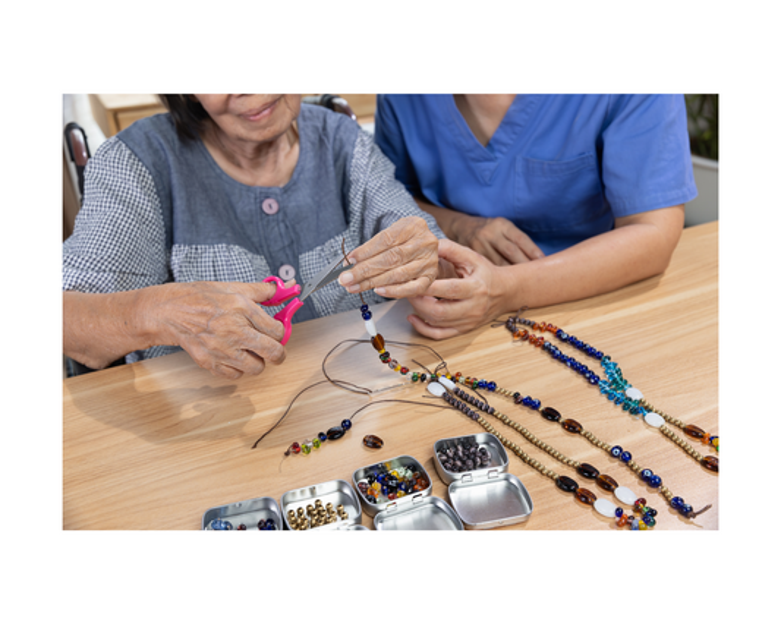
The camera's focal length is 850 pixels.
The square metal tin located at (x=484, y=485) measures 6.9 centimeters across.
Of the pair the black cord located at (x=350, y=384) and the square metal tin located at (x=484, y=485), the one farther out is the black cord.
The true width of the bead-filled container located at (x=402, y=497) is 7.0 centimeters.
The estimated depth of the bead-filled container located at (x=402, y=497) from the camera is 79.4 centimeters.
